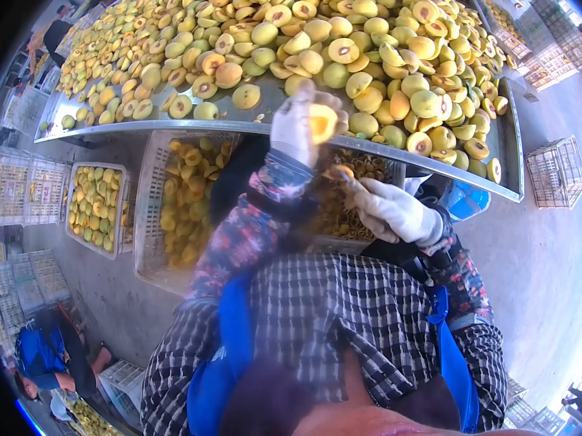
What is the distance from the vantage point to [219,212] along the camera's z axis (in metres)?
0.454

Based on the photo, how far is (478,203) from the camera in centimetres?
51.5

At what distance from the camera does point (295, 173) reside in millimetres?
277

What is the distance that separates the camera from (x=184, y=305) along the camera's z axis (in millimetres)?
242

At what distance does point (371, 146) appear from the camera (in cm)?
37.4

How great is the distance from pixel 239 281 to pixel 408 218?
9.20 inches

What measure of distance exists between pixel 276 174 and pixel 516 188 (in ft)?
2.069

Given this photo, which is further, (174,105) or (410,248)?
(174,105)

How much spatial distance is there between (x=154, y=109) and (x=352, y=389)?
2.372 feet

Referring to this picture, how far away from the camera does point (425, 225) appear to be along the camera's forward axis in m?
0.259

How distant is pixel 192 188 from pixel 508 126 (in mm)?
1051

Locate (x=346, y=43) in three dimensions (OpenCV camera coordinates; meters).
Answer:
(0.101, -0.355, 0.339)

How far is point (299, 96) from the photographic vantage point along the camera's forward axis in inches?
9.59

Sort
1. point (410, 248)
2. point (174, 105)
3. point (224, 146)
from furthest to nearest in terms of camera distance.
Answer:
point (224, 146)
point (174, 105)
point (410, 248)

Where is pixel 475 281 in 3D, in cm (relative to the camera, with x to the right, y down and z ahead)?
(29.7, 10.4, 26.1)

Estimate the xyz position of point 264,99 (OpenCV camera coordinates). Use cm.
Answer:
(-6.4, -26.6, 45.3)

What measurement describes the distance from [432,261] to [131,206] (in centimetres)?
104.9

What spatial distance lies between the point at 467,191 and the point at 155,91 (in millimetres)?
1067

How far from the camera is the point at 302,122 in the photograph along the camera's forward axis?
9.82 inches

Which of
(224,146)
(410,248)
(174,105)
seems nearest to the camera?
(410,248)

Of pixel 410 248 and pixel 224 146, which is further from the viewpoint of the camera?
pixel 224 146

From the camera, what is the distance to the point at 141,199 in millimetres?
673
